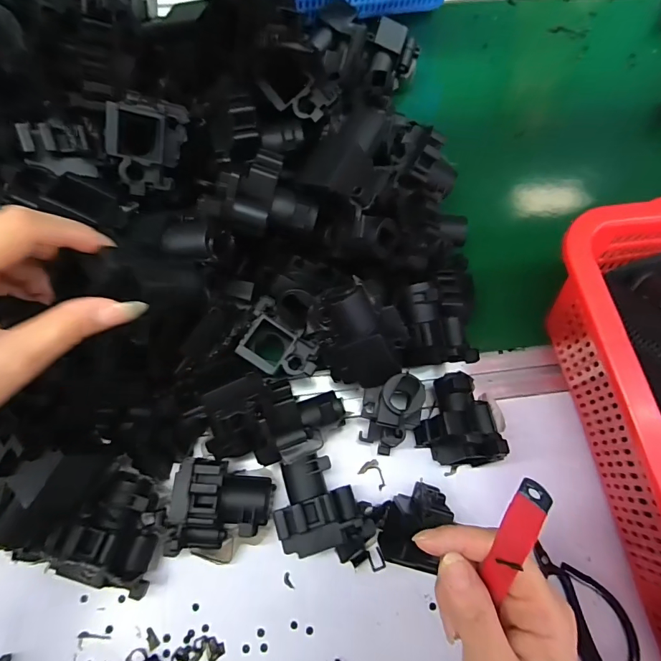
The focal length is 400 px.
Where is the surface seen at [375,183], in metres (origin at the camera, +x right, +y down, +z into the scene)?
(0.031, -0.103, 0.277)

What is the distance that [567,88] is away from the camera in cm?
53.6

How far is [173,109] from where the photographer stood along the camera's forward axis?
11.48 inches

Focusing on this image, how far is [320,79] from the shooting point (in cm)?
30.8

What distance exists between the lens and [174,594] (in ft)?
0.976

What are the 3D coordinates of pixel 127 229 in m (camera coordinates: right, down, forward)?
(-0.132, -0.066, 0.260)

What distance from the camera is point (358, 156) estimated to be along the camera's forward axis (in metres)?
0.270

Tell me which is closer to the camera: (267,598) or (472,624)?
(472,624)

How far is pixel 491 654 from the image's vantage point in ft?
0.574

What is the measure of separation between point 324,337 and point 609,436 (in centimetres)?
22.4

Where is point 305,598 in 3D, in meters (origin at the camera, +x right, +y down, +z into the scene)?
(-0.019, 0.199, 0.296)

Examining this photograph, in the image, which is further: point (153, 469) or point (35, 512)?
point (153, 469)

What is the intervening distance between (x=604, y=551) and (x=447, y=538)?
0.204 meters

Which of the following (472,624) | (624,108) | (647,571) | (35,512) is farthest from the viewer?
(624,108)

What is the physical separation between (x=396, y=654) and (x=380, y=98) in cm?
46.0

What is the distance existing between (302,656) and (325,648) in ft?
0.054

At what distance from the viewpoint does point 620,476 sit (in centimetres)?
28.4

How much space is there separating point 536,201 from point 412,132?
0.328 metres

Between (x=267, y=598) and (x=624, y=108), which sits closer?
(x=267, y=598)

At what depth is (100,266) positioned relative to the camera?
0.195 m

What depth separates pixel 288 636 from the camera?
0.288 metres

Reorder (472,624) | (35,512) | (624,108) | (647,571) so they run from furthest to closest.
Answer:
1. (624,108)
2. (647,571)
3. (35,512)
4. (472,624)

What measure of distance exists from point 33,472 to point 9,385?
93 mm
